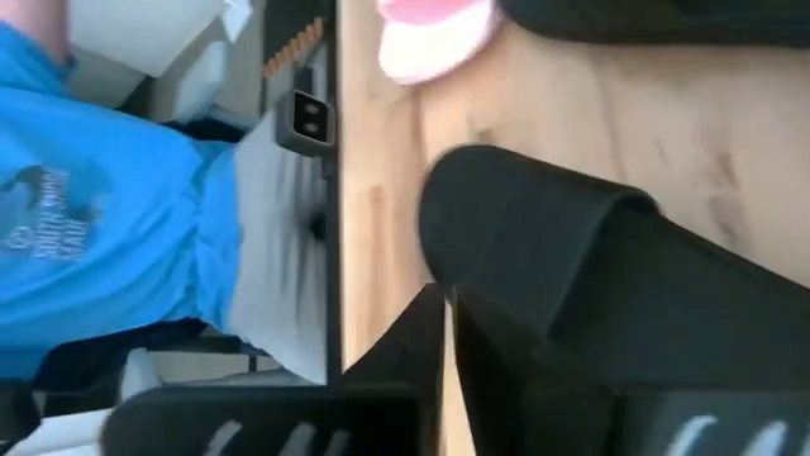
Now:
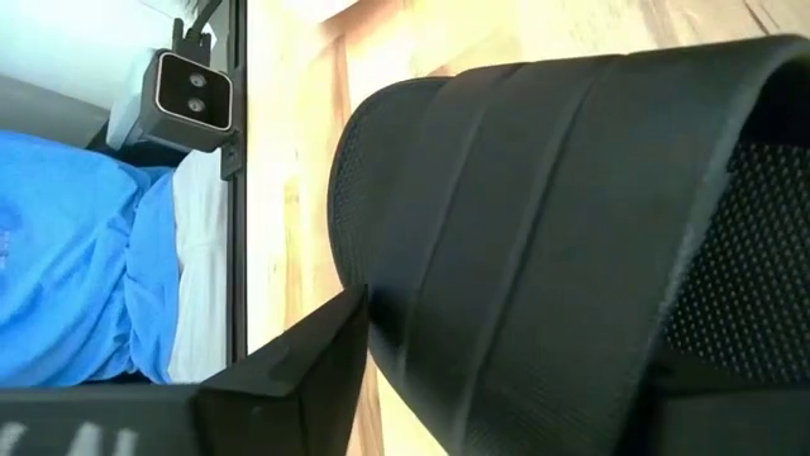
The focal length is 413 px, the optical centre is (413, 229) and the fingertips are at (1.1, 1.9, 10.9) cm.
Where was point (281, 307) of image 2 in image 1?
[369, 280]
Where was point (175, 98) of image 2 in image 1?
[299, 122]
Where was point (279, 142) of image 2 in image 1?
[367, 157]
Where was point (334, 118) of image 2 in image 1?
[412, 148]
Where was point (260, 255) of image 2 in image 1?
[352, 238]
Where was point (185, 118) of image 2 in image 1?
[308, 138]
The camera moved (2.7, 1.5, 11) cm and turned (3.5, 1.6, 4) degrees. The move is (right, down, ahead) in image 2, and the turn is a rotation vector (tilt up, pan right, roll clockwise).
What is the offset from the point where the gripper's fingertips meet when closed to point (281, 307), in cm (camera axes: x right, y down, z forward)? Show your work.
In image 1: (369, 280)
Lens distortion: small
Corrected for the turn = (369, 280) rotated by (-3.5, -1.6, -4) degrees = (361, 309)
Shift in x = 361 - 281 = 80 px
Pixels from centre = 361 - 413 = -52 px
Depth = (focal length × move right - pixels from centre × move ahead) / shift = (413 × 2.7 - (-52) × 11) / 80 = (1115.1 - (-572)) / 80 = 1687.1 / 80 = 21.1 cm
Right of the camera = (x - centre x) × depth / focal length = (281 - 413) × 21.1 / 413 = -6.7 cm
Down from the camera = (y - centre y) × depth / focal length = (307 - 229) × 21.1 / 413 = 4.0 cm
Offset = (right, down, depth) - fingertips = (-6.7, 4.0, 21.1) - (1.1, 1.9, 10.9) = (-7.8, 2.1, 10.2) cm
Would the fingertips close on that exact spot? no
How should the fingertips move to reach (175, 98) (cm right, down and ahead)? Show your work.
In image 1: (299, 122)
Lens distortion: small
Corrected for the turn = (299, 122) rotated by (-3.5, -1.6, -4) degrees = (282, 156)
Shift in x = 282 - 175 = 107 px
Pixels from centre = 282 - 413 = -131 px
Depth = (focal length × move right - pixels from centre × move ahead) / shift = (413 × 2.7 - (-131) × 11) / 107 = (1115.1 - (-1441)) / 107 = 2556.1 / 107 = 23.9 cm
Right of the camera ≈ -14.0 cm
Down from the camera ≈ -7.7 cm
Offset = (right, down, depth) - fingertips = (-14.0, -7.7, 23.9) - (1.1, 1.9, 10.9) = (-15.1, -9.6, 13.0) cm
Would the fingertips close on that exact spot? no
